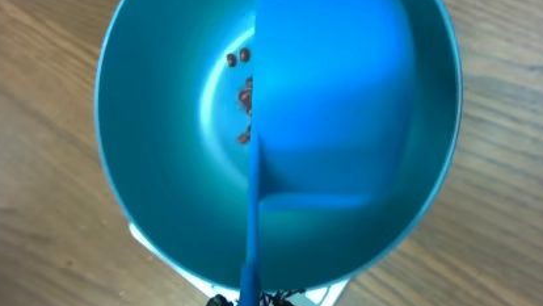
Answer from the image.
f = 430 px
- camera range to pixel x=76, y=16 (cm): 34.2
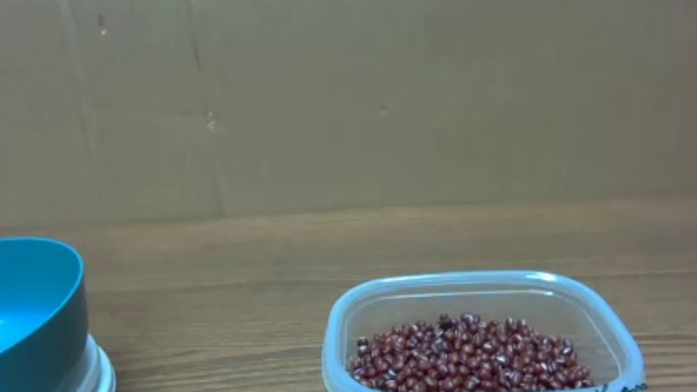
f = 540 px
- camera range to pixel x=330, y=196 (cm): 63.6
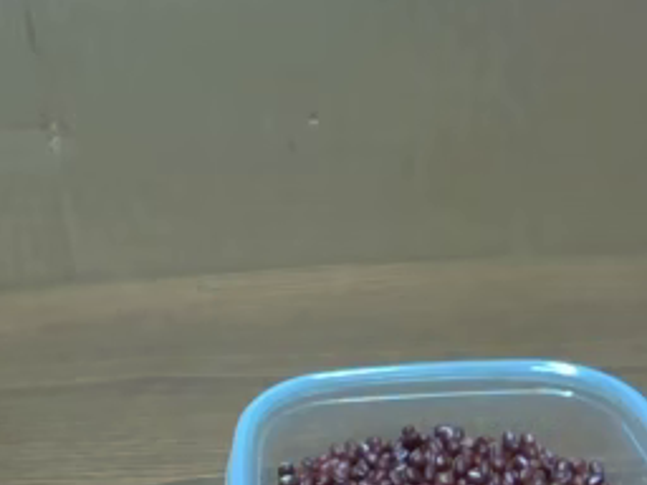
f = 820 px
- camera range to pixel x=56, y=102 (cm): 58.6
